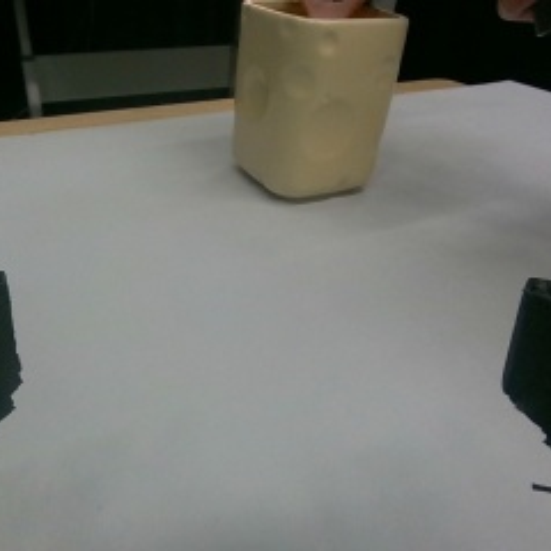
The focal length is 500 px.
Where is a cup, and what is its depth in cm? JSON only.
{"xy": [317, 97], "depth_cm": 28.8}
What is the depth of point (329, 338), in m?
0.23
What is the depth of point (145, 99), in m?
1.82
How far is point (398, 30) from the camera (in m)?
0.29
